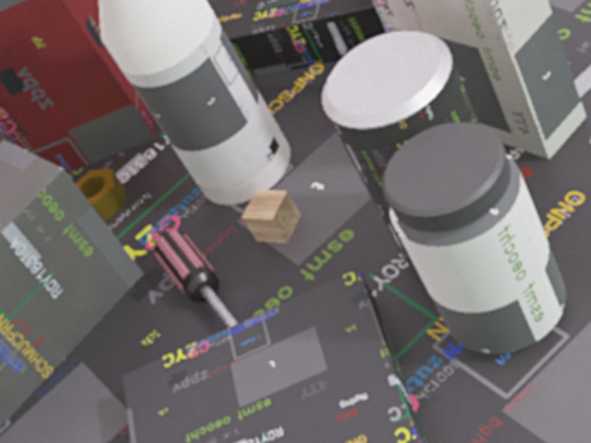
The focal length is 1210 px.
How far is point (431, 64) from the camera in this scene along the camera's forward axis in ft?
1.898

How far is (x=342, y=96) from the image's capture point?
0.590 meters

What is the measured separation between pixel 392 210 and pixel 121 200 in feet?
0.939

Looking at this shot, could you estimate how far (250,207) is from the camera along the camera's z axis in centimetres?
72.0

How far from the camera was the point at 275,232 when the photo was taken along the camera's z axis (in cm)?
71.5

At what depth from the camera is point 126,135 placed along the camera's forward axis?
838mm

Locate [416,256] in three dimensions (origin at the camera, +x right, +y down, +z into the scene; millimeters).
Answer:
(56, 16, 562)

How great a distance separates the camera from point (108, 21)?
0.678 metres

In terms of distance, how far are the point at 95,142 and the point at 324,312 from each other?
0.902 feet

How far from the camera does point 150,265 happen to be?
2.480 feet

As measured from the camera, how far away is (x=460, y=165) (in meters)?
0.543

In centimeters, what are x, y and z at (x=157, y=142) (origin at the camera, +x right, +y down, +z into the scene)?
(-9.6, -5.5, 83.9)
